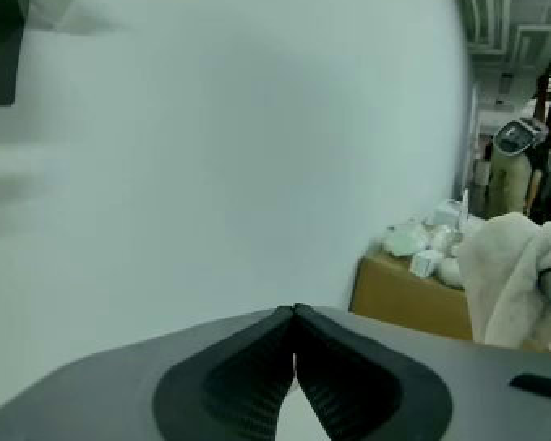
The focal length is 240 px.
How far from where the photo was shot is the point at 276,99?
353 millimetres

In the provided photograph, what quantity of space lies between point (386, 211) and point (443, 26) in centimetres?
132.9

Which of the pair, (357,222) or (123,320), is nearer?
(123,320)

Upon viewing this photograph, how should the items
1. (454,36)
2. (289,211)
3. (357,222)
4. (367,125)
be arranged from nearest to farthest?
(289,211) < (367,125) < (357,222) < (454,36)

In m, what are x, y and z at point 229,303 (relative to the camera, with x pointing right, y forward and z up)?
(-0.078, 0.410, -0.142)

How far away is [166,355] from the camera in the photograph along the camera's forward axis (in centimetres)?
7.2

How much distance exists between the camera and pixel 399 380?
2.24 inches

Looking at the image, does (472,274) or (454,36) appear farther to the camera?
(454,36)

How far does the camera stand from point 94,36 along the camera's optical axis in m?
0.169

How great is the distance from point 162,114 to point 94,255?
176 millimetres

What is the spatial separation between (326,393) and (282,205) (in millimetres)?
358

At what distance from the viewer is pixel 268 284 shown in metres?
0.467

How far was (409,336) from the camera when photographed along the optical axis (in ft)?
0.257

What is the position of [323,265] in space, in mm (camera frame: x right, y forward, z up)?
(117, 598, -111)

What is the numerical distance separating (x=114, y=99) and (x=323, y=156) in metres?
0.380

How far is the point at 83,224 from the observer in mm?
224

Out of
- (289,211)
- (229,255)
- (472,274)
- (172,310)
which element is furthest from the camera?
(289,211)

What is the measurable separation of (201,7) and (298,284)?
20.93 inches

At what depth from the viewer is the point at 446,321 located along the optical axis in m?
0.566

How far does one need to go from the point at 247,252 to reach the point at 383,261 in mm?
486

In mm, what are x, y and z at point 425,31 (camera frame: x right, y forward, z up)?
(684, 799, 836)

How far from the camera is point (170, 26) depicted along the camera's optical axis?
0.704ft

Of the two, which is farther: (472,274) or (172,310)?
(172,310)
